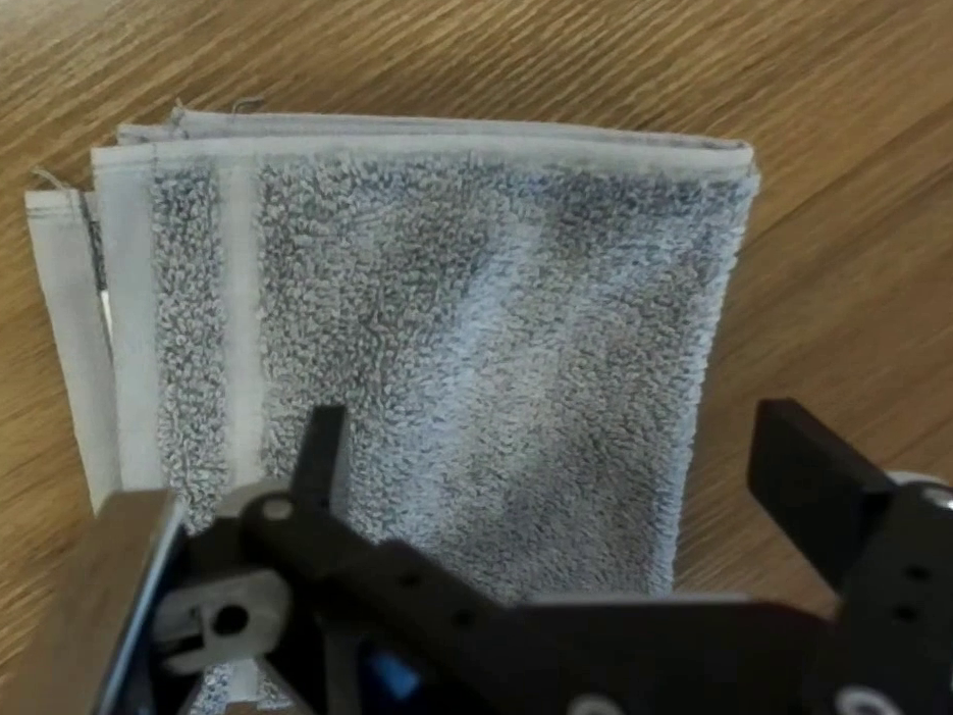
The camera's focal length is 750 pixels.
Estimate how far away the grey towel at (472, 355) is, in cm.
20.2
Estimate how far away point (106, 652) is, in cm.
8.4
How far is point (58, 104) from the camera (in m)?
0.19
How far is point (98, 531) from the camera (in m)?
0.10
